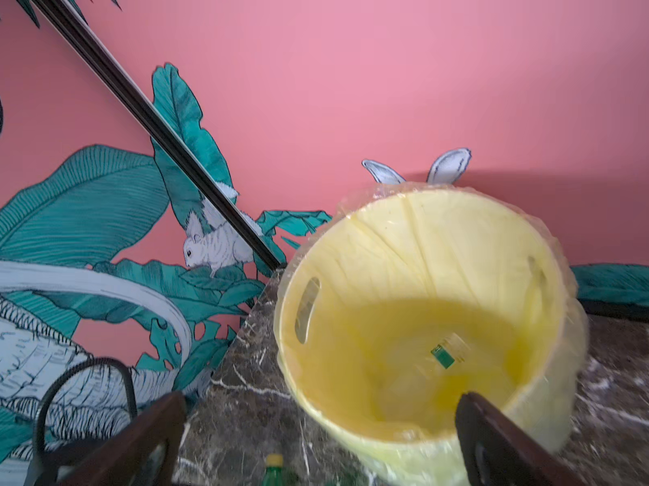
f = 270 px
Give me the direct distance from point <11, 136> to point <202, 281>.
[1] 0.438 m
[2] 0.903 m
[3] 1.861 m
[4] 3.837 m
[1]

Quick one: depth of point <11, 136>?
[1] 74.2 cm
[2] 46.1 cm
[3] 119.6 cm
[2]

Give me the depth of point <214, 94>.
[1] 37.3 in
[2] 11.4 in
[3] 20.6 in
[3]

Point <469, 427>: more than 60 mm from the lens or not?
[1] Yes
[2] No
[1]

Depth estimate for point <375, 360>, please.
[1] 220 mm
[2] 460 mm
[2]

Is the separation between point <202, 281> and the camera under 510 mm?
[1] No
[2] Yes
[1]

